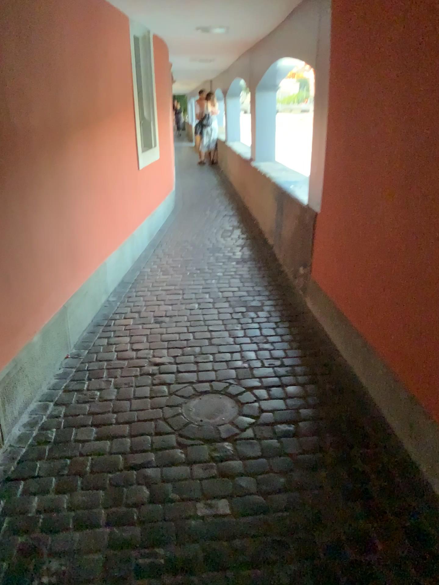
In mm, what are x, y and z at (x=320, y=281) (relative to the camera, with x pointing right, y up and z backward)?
(648, 32, -3092)

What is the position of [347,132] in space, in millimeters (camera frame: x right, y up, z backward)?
(670, 798, -2518)

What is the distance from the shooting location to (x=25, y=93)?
7.09ft

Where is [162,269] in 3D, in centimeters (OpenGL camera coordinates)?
(-47, 14, -403)

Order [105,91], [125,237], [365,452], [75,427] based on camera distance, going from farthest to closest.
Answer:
[125,237]
[105,91]
[75,427]
[365,452]

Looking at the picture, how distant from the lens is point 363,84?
2.26 meters

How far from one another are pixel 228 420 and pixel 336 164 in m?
1.53

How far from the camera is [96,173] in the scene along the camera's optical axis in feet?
10.6

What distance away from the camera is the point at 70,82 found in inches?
107

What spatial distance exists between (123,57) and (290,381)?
300 centimetres

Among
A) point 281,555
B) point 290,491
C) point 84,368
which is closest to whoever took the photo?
point 281,555

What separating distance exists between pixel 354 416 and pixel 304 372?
0.40 meters

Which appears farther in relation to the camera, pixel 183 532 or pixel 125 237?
pixel 125 237

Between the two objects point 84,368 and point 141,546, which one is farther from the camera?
point 84,368

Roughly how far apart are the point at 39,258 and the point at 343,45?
189cm

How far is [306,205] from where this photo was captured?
3.72 meters

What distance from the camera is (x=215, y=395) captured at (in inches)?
90.9

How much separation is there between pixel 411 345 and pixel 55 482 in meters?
1.45

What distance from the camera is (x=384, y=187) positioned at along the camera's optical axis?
6.84 ft

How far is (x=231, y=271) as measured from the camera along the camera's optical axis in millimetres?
3965

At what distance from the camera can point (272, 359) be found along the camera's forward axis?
103 inches

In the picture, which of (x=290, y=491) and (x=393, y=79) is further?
(x=393, y=79)

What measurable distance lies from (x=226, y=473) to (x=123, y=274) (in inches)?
93.4
